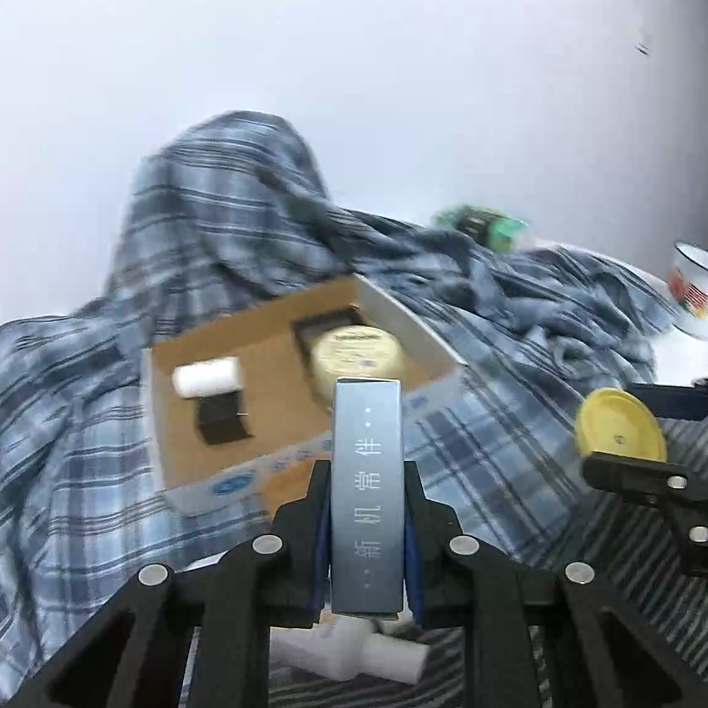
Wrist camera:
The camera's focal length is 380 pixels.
Q: how wide the grey box is (cm)?
A: 1.9 cm.
Q: How far away does the cardboard tray sit from the point where this was shot (cm)?
A: 23.3 cm.
